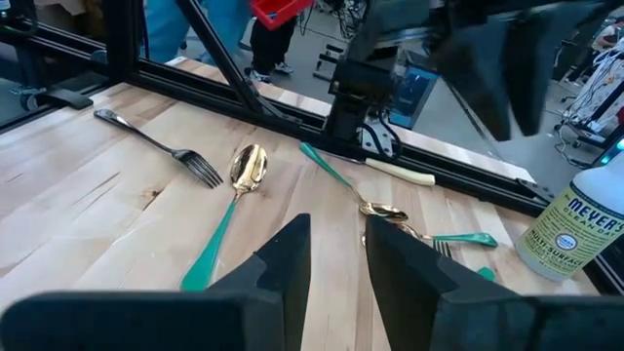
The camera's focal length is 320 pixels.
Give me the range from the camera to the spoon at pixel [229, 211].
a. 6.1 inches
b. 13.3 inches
b. 13.3 inches

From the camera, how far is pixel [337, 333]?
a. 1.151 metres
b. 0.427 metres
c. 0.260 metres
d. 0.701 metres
c. 0.260 metres

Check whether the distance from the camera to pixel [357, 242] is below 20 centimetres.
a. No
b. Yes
a. No

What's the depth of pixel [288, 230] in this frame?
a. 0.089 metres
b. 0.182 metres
a. 0.089 metres

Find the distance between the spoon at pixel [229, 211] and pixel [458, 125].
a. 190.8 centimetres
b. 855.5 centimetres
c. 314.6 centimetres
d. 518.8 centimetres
c. 314.6 centimetres

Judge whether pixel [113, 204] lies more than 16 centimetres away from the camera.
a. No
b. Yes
b. Yes

